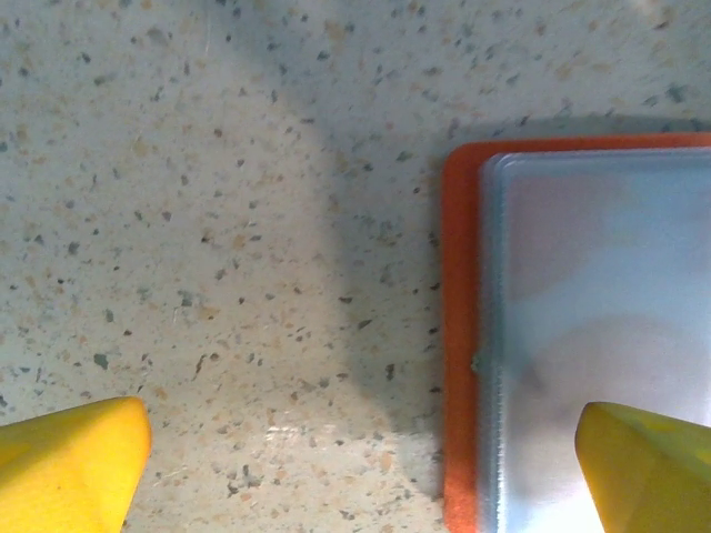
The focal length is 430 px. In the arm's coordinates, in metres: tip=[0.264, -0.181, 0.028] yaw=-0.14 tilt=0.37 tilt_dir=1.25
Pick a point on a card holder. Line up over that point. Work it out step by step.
Card holder: pixel (458, 333)
Going straight down, the gripper lands at: (356, 391)
Offset right in the image ≈ 0.024 m
Offset up in the image ≈ 0.016 m
Image right, in the arm's axes = (cos(yaw), sin(yaw)) = (cos(-0.14), sin(-0.14)) = (0.990, -0.140)
Image up, in the arm's axes = (-sin(yaw), cos(yaw)) = (0.140, 0.990)
Move = offset right × image right + offset up × image up = 0.024 × (0.990, -0.140) + 0.016 × (0.140, 0.990) = (0.026, 0.012) m
Goal = tip + move = (0.264, -0.181) + (0.026, 0.012) = (0.290, -0.169) m
Distance to move = √(0.026² + 0.012²) = 0.029 m
Already lined up (within 0.02 m)? 0.029 ≥ 0.02, so no
